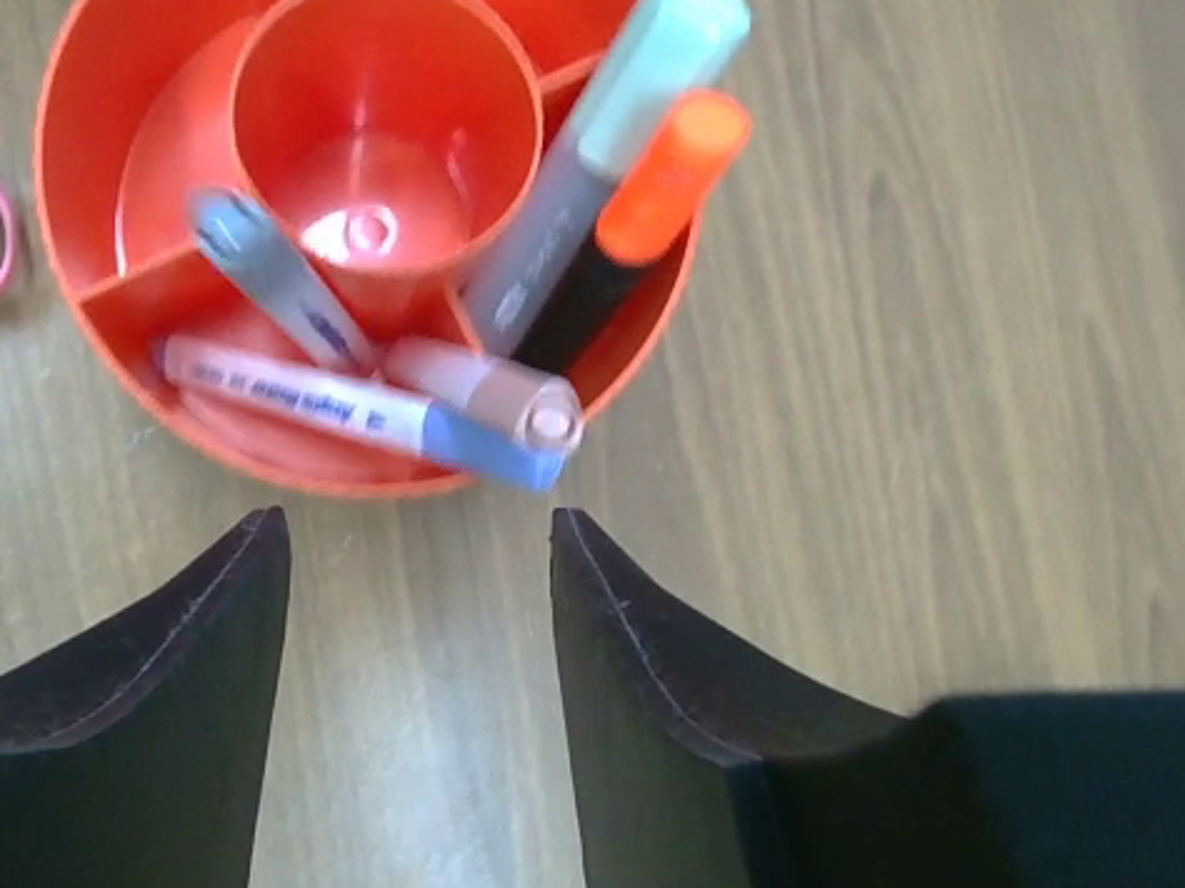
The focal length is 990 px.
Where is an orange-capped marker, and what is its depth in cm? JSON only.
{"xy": [703, 136], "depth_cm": 19.9}
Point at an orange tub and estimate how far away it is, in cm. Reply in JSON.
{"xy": [191, 21], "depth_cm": 26.0}
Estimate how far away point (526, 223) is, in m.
0.236
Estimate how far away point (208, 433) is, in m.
0.223
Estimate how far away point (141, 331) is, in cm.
24.1
